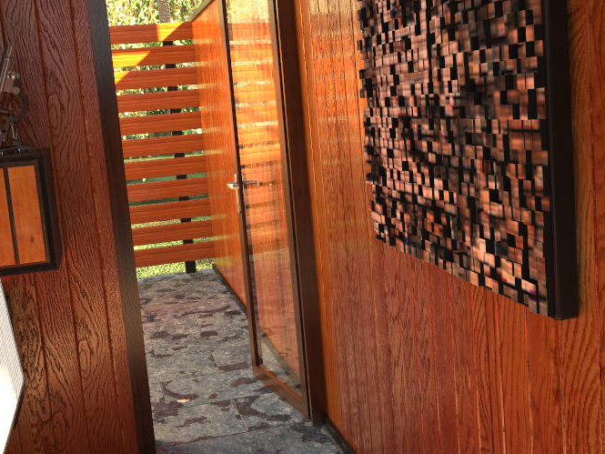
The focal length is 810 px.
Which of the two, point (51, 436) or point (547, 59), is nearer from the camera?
point (547, 59)

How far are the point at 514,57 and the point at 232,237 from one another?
4055 millimetres

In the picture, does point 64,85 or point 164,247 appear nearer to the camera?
point 64,85

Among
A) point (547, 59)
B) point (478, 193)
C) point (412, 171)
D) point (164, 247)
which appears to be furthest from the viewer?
point (164, 247)

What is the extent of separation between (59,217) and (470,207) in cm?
180

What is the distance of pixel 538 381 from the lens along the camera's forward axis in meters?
1.54

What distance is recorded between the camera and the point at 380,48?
194 cm

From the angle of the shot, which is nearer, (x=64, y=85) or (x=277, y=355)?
(x=64, y=85)

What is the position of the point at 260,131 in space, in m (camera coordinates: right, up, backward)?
(-0.18, 0.40, -3.40)

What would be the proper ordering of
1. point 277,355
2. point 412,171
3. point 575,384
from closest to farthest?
point 575,384
point 412,171
point 277,355

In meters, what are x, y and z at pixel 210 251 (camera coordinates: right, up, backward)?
(-0.72, -0.19, -6.37)

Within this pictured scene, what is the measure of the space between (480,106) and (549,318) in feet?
1.33

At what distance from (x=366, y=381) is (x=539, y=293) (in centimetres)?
138

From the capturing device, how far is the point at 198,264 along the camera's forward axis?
30.5 feet

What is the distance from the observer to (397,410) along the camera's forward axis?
7.84ft

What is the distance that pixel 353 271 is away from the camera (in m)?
2.66

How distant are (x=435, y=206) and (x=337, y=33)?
3.08 ft

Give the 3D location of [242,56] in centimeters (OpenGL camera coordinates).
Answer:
(-26, 74, -347)

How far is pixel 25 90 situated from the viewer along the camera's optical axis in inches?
112

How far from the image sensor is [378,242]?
2.36 m

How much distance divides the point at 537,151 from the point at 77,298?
2.08 meters

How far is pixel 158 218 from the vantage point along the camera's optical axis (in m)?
6.23

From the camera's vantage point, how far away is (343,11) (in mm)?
2428
